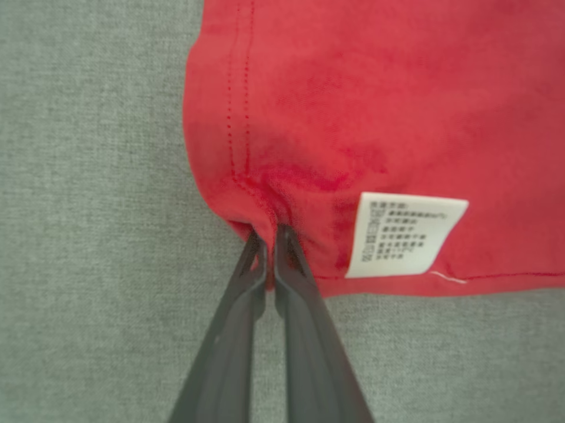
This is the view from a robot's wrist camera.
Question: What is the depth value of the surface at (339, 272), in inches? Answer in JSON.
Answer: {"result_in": 4.0}

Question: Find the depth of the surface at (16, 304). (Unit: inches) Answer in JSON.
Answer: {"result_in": 3.5}

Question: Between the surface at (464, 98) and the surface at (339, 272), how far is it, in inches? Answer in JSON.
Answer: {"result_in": 3.1}

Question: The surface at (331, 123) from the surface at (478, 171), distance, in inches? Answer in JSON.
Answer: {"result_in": 2.2}

